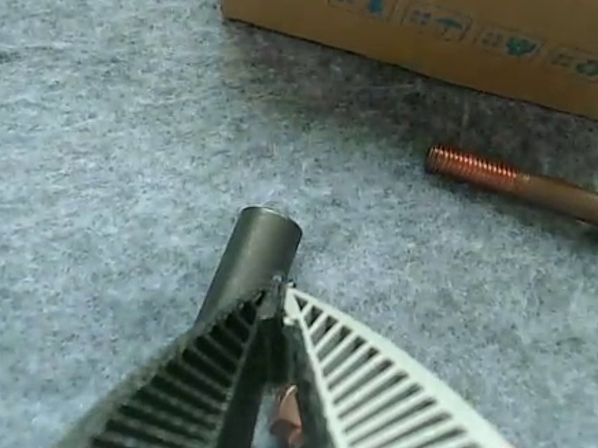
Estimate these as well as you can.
| camera depth of the point at (65, 332) | 16 centimetres |
| the point at (525, 185) behind the point at (273, 361) (depth) | 6 centimetres |
| lens-to-point at (590, 25) distance | 16 centimetres |
| camera distance the point at (460, 66) minus the point at (402, 440) | 10 centimetres |
| straight-line distance the point at (65, 332) to the point at (332, 295) | 7 centimetres |
| the point at (332, 295) distance to camera | 17 centimetres |
| spatial distance the point at (273, 361) to the point at (460, 66) | 12 centimetres |
